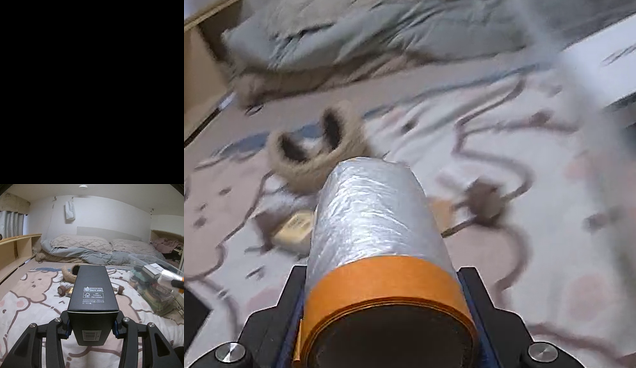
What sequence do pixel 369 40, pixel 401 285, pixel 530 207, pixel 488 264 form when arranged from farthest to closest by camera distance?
pixel 369 40, pixel 530 207, pixel 488 264, pixel 401 285

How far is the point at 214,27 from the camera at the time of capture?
1.303 meters

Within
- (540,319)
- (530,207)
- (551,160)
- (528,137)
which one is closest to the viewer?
(540,319)

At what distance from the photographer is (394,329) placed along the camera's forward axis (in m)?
0.087

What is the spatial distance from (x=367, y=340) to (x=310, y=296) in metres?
0.019

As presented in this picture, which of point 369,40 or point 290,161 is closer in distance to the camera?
point 290,161

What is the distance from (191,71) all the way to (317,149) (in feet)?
2.640

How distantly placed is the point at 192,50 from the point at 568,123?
1.132 meters

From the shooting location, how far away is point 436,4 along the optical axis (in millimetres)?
797

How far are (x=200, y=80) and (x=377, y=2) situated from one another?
0.699 m

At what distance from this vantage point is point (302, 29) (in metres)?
0.907

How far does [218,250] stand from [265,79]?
57.9 cm

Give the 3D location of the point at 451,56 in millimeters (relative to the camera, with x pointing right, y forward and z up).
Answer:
(91, 818, 273)

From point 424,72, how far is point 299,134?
29.7 centimetres

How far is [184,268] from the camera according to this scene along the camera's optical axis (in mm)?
520

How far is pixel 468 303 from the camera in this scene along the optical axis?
0.100 metres

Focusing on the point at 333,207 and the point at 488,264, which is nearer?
the point at 333,207

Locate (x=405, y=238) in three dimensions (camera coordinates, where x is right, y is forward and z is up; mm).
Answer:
(-1, 104, -14)

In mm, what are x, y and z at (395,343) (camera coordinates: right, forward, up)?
(-3, 89, -38)

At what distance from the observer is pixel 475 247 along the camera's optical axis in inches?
15.30

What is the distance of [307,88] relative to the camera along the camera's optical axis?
0.979 meters

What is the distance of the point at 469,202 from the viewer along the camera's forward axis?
400mm

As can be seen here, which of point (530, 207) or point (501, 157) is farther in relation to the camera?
point (501, 157)
